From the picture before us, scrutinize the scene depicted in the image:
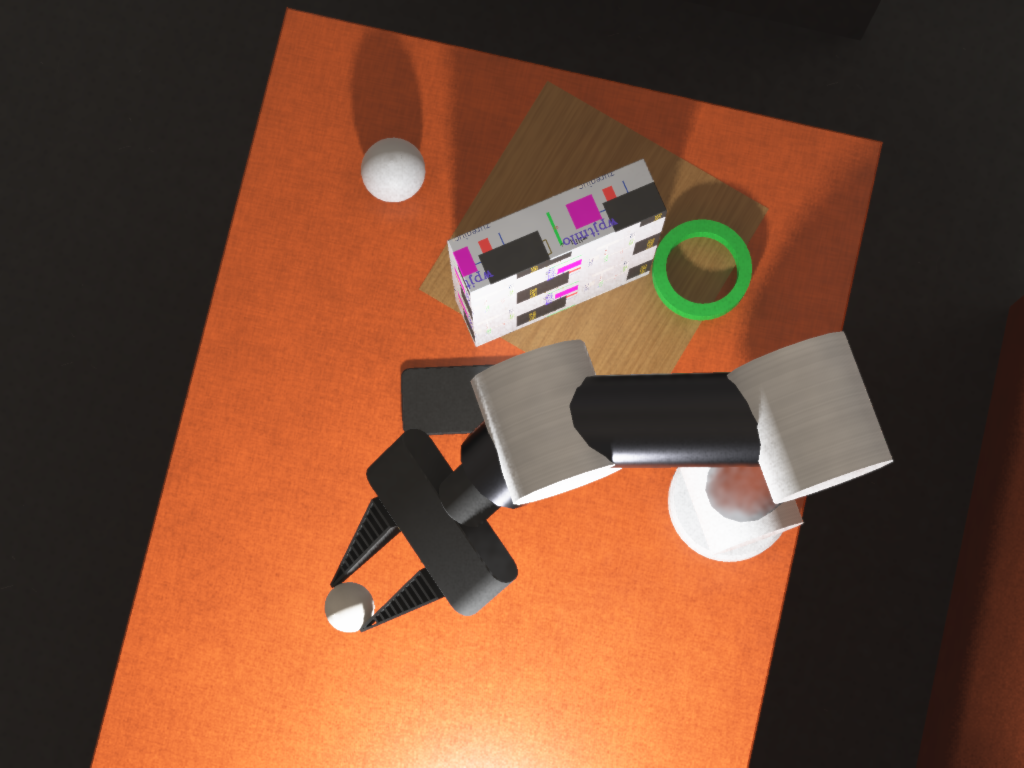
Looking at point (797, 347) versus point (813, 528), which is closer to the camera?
point (797, 347)

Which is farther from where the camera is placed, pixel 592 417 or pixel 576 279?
pixel 576 279

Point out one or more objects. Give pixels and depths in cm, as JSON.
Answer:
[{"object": "box", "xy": [557, 252], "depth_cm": 202.8}]

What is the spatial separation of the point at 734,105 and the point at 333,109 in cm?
83.7

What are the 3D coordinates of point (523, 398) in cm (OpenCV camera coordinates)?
(0.9, 1.1, 170.3)

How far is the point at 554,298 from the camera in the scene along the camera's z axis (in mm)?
2226

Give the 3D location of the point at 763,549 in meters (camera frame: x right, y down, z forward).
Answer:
(0.254, 0.167, 2.244)

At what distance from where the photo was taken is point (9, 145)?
301.3 cm

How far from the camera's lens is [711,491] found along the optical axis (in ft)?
6.87

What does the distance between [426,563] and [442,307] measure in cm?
53.9

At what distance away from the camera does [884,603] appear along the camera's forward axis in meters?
2.92

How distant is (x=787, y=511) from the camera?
2.13 metres

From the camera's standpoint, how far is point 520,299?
2154mm

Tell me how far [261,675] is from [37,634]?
0.75 meters

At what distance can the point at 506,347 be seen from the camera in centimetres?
230.9

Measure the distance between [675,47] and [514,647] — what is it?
1.08m

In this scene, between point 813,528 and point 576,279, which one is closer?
point 576,279

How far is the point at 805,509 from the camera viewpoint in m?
2.94
